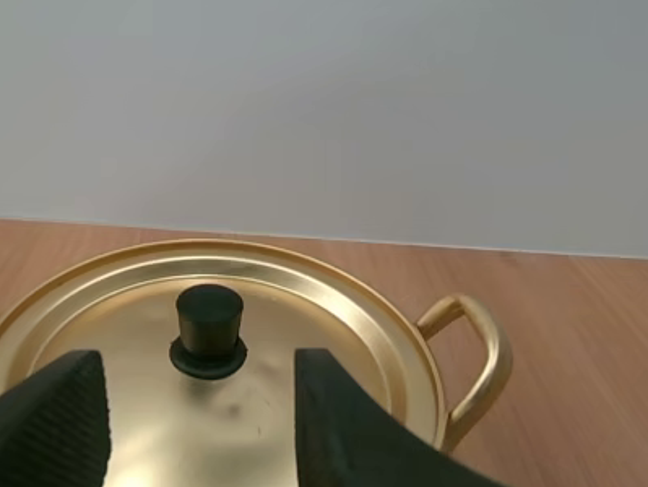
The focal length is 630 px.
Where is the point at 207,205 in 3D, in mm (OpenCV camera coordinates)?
(-81, -26, 431)

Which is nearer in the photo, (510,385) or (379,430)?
(379,430)

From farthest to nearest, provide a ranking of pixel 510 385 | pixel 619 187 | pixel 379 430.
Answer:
pixel 619 187 → pixel 510 385 → pixel 379 430

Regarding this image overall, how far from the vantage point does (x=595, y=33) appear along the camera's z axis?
39.7 centimetres

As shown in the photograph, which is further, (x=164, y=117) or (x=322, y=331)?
(x=164, y=117)

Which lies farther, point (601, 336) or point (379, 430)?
point (601, 336)

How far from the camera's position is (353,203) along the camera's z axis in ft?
1.45

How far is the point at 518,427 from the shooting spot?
32.3 centimetres

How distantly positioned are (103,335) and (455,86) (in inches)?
10.77

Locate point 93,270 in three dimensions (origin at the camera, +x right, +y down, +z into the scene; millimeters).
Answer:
(-98, 11, 263)

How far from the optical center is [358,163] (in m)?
0.43

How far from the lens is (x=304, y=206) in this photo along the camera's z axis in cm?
43.9

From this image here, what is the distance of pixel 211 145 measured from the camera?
1.336 feet

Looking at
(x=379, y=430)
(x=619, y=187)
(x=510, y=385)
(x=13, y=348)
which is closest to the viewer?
(x=379, y=430)

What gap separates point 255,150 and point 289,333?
0.19 meters

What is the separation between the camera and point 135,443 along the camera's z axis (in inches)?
7.39

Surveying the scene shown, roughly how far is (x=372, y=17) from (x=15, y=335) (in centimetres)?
26.7

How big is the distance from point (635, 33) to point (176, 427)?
36.6 cm

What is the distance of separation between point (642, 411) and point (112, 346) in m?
0.27

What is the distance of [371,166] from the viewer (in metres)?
0.43

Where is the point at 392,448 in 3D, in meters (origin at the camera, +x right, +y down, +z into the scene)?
(0.008, 0.025, 0.078)

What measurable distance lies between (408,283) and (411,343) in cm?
16.4

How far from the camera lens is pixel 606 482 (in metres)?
0.30
